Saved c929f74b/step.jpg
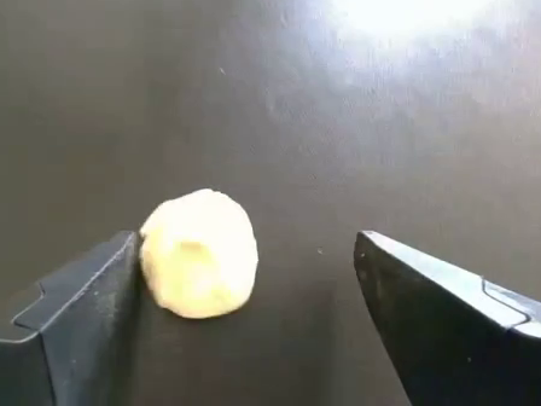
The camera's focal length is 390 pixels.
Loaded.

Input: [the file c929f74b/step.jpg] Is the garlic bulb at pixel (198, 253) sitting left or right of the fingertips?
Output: left
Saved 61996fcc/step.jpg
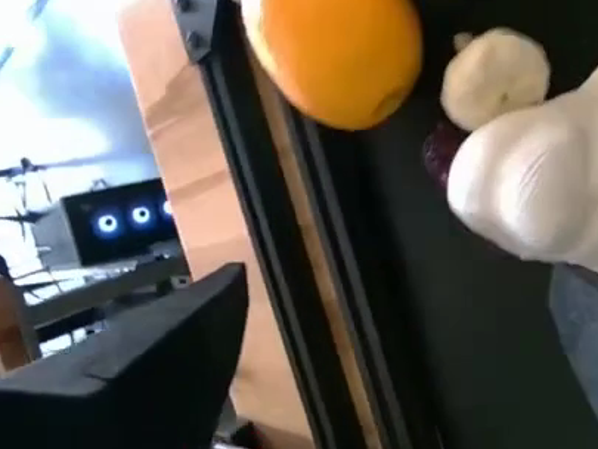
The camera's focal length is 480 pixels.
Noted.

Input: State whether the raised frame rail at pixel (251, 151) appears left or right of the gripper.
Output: left
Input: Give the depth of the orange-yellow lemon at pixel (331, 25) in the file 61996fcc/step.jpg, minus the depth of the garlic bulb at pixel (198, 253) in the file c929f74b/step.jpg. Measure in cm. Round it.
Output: 4
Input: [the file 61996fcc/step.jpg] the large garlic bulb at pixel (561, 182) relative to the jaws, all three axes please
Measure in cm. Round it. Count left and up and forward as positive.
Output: -4, +2, +2
